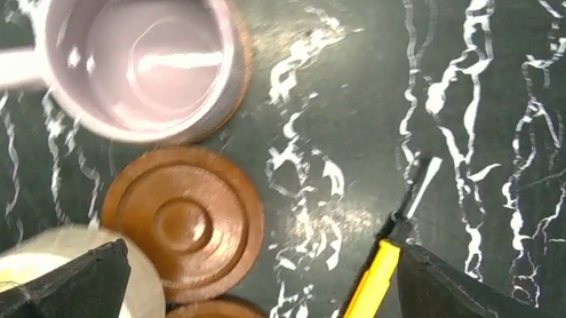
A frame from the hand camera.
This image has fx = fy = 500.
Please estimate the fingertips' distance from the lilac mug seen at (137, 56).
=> 20.4 cm
